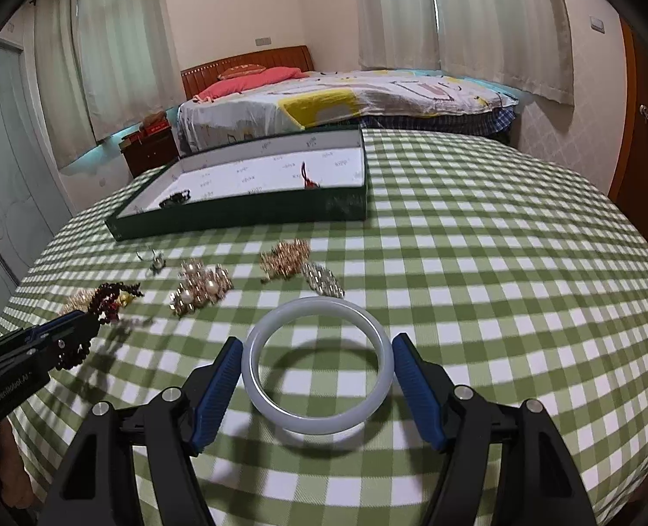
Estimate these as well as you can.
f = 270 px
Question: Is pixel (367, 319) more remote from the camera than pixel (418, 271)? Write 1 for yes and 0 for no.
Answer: 0

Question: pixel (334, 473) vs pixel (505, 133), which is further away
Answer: pixel (505, 133)

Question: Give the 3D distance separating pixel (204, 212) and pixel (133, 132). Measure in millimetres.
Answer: 2214

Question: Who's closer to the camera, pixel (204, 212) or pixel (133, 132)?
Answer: pixel (204, 212)

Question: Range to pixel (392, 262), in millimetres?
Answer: 190

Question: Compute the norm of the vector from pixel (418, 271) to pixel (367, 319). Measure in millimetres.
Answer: 78

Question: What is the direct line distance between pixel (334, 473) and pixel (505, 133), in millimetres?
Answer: 1727

